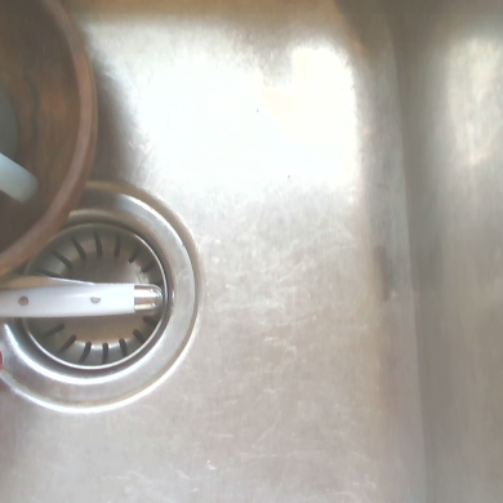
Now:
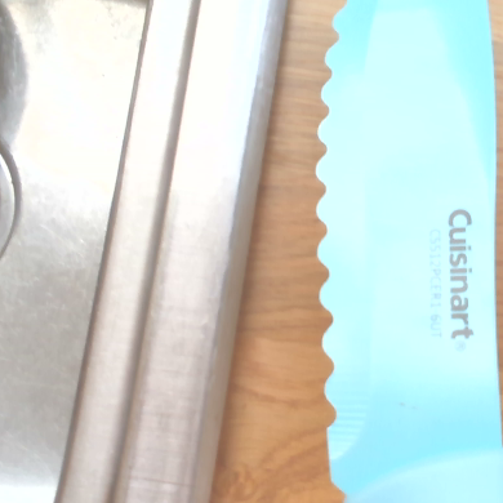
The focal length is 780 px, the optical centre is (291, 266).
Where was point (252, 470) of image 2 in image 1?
out of view
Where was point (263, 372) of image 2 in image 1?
out of view
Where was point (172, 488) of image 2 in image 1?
out of view
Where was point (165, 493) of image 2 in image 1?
out of view
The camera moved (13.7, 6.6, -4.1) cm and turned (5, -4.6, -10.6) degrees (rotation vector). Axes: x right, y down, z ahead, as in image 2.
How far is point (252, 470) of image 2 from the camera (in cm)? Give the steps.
In image 1: out of view, so can't triangulate
Estimated depth ~ 22.3 cm
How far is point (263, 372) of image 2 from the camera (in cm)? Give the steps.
In image 1: out of view, so can't triangulate
Estimated depth ~ 22.7 cm
